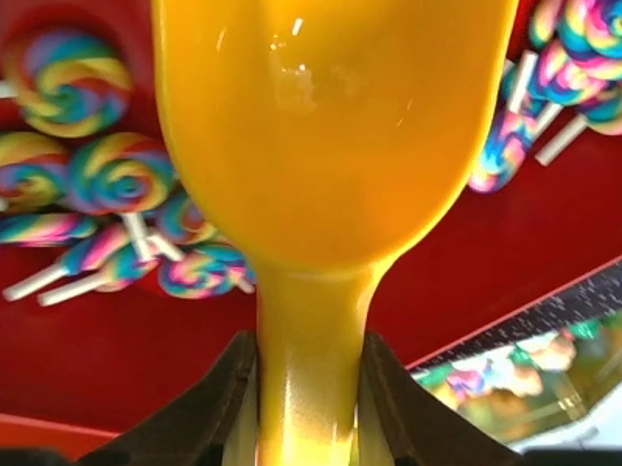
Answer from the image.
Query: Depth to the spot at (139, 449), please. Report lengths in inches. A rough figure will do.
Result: ~3 inches
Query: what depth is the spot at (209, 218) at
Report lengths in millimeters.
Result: ~117 millimeters
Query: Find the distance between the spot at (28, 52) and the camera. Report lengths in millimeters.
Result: ~126 millimeters
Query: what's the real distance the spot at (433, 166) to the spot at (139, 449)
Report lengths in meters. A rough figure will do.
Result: ~0.07 meters
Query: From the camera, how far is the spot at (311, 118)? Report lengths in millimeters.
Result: ~118 millimeters
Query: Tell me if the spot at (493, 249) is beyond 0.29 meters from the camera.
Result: no
